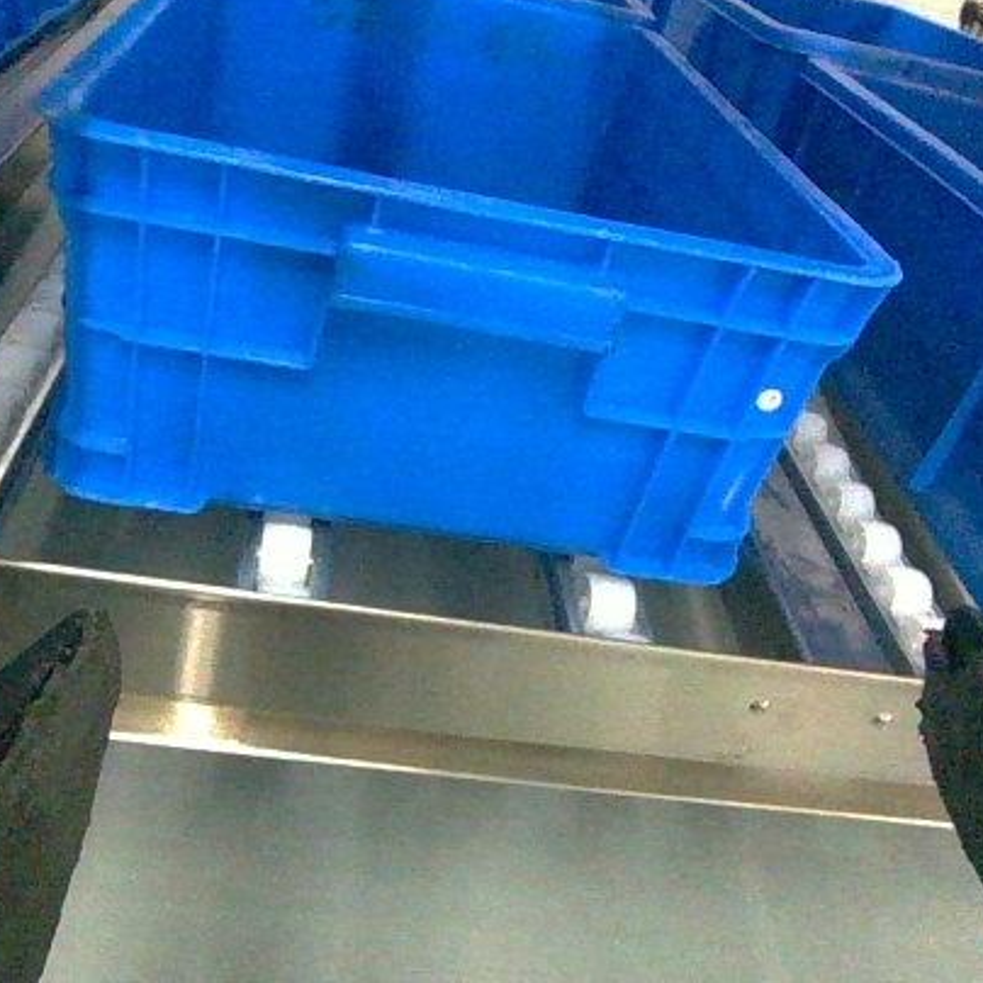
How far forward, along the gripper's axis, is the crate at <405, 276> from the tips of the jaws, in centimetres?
Depth-wise, along the approach, the crate at <405, 276> lies in front of the fingers by 23.8 centimetres.
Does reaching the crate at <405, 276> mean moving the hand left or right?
To line up with the crate at <405, 276>, the gripper must shift left.
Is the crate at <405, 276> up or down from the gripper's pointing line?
To aim directly at the crate at <405, 276>, the end effector must shift, in its own frame, down.
